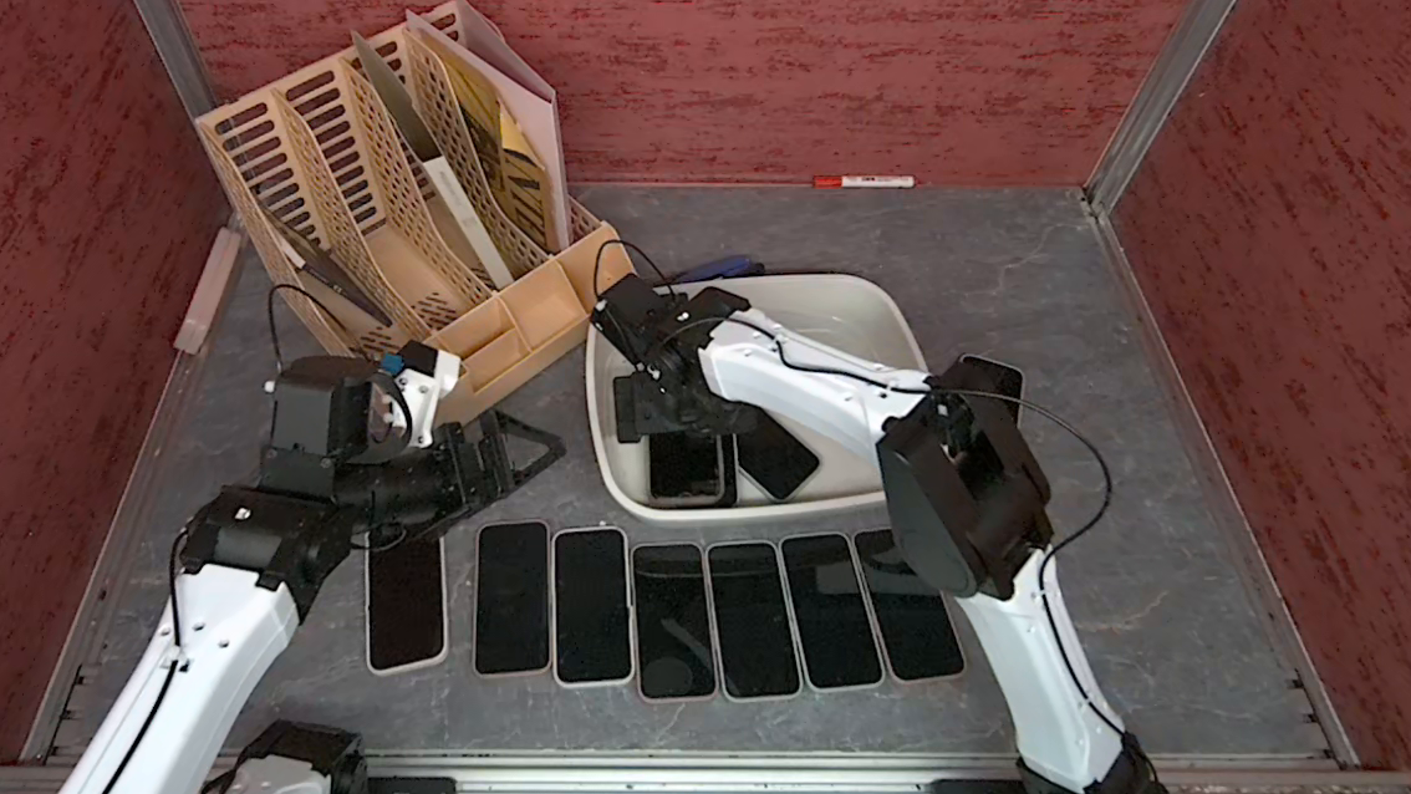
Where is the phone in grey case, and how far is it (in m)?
(824, 620), 0.845 m
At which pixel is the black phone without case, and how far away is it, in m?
(769, 459), 0.971 m
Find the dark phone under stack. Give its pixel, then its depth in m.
(699, 466), 0.941 m
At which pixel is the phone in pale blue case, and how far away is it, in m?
(752, 624), 0.855 m
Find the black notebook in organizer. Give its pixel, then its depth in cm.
(322, 261), 112.4 cm
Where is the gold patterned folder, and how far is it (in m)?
(520, 97), 0.902 m
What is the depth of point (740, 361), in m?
0.678
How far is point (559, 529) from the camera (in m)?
0.919
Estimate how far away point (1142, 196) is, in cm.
119.0
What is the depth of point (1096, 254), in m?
1.212
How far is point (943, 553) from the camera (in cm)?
56.5
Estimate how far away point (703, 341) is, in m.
0.697
